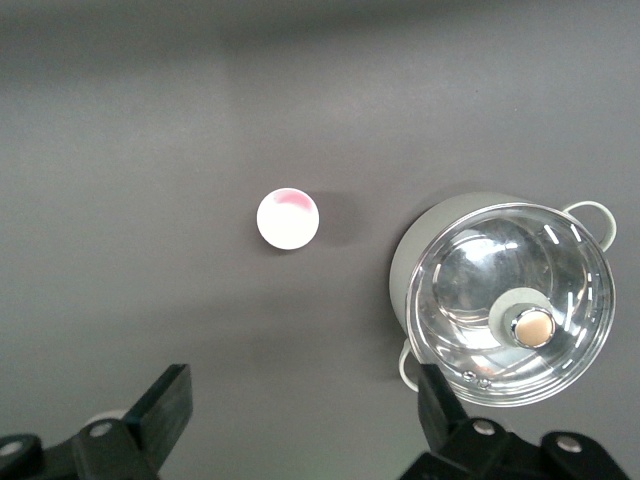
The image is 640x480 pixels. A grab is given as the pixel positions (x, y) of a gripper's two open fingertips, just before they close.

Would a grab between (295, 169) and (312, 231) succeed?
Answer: No

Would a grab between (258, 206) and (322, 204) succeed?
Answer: Yes

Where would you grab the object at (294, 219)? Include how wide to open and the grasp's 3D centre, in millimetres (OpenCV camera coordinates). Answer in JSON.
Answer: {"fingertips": [[274, 186], [283, 250]], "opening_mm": 88, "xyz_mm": [-59, -31, 526]}

